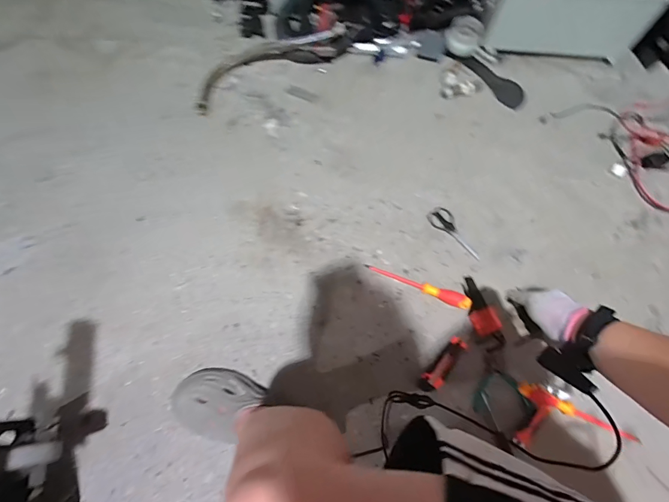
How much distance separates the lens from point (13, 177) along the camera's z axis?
87.3cm

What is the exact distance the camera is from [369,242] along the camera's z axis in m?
0.897

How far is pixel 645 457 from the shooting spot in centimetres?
71.9

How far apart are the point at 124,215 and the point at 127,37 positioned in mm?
585

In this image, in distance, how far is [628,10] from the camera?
0.931m

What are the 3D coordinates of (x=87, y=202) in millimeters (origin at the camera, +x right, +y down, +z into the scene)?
(-609, -118, 889)

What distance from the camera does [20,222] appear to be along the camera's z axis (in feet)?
2.939

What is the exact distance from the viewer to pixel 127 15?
1091 mm

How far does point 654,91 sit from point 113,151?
5.075 feet

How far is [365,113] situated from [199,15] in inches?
24.35

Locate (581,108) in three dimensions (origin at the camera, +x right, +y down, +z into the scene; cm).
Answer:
(69.9, -40.1, 101.9)

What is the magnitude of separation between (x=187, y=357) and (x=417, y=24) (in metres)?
1.153

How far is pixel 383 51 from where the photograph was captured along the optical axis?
1.099 metres

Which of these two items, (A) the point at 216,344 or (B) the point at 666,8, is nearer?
(A) the point at 216,344

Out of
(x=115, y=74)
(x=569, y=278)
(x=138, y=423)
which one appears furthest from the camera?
(x=115, y=74)

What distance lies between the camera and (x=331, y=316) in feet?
2.727

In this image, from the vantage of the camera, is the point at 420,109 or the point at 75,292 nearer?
the point at 75,292

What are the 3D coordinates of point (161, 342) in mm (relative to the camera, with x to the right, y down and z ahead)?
(-389, 206, 811)

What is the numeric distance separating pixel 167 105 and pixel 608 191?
1.223 meters

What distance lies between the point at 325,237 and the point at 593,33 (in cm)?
94.0

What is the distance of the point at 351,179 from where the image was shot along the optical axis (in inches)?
38.37

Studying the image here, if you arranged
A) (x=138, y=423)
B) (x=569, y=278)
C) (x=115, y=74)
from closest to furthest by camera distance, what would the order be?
(x=138, y=423) < (x=569, y=278) < (x=115, y=74)
